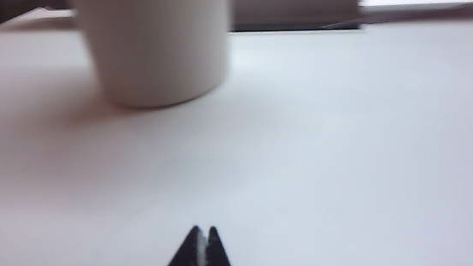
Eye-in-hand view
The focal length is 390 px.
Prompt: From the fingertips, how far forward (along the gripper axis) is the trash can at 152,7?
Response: 348 mm

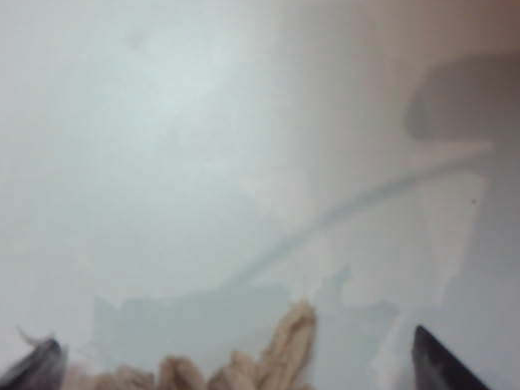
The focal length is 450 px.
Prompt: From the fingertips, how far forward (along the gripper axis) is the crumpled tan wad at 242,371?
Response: 14 mm

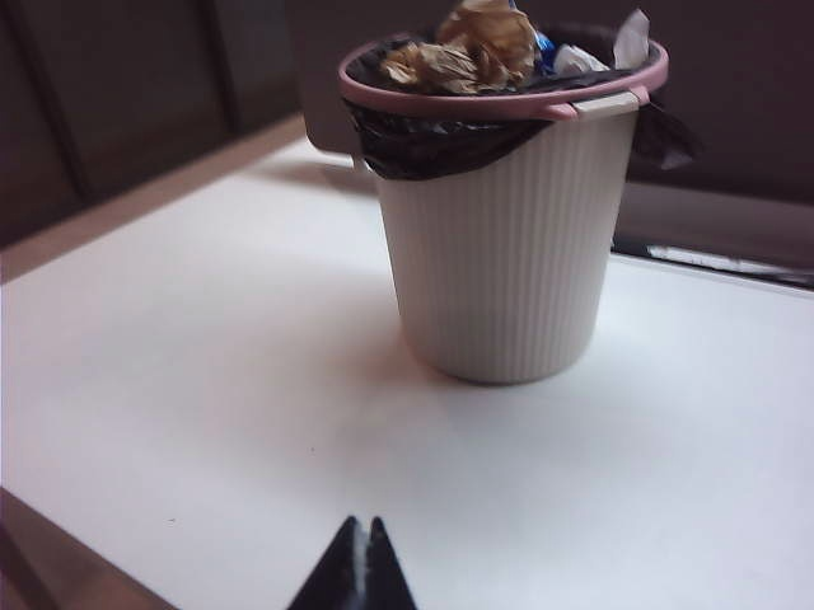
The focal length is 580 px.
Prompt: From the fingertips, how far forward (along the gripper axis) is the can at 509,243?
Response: 321 mm

